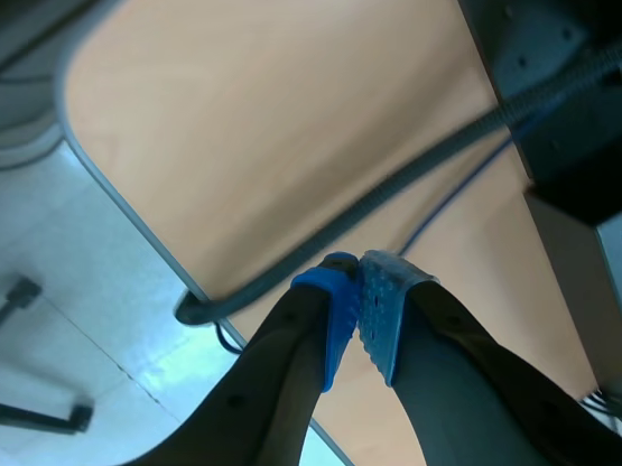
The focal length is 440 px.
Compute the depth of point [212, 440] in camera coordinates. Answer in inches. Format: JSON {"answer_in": 2.3}
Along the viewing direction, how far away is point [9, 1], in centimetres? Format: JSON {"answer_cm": 36.9}
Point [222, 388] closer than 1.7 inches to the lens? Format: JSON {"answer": false}
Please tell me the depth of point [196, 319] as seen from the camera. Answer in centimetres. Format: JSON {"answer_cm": 31.4}
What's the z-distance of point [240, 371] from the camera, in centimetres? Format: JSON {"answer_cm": 7.4}
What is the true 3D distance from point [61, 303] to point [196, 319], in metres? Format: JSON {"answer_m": 0.918}
